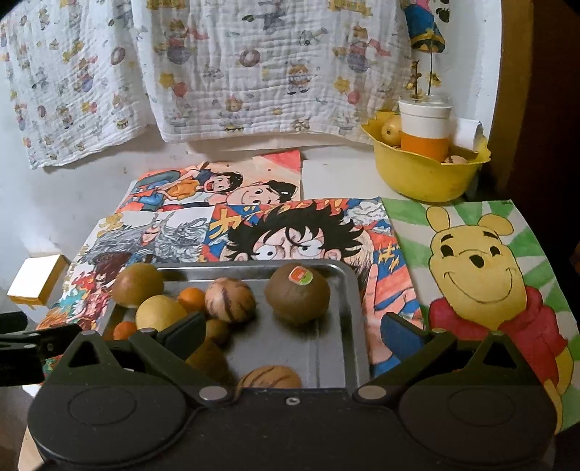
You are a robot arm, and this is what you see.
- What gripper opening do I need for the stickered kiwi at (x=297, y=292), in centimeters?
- About 6.2 cm
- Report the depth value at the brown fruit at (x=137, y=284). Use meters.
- About 0.274 m
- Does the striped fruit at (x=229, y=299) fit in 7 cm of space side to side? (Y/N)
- Y
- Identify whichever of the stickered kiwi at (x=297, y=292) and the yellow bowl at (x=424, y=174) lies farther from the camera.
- The yellow bowl
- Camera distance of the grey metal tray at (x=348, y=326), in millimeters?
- About 255 mm
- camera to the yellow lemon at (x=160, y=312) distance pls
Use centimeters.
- About 23.7 cm
